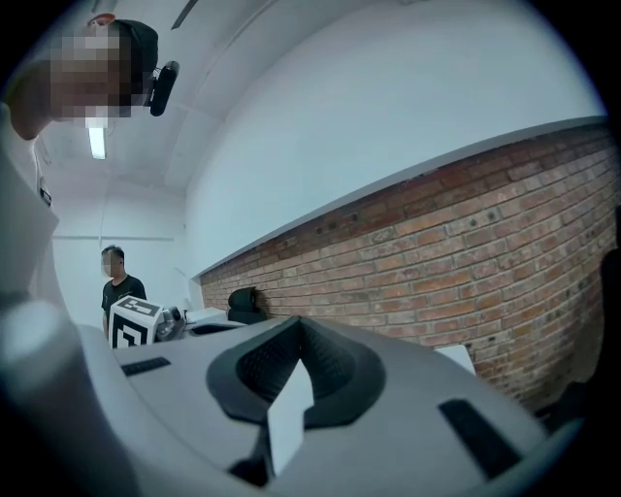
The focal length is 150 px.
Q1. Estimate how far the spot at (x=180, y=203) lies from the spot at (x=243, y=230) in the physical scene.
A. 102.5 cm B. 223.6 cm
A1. B. 223.6 cm

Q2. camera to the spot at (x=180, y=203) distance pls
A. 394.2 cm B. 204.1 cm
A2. B. 204.1 cm

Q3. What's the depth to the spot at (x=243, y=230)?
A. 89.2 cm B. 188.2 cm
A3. A. 89.2 cm

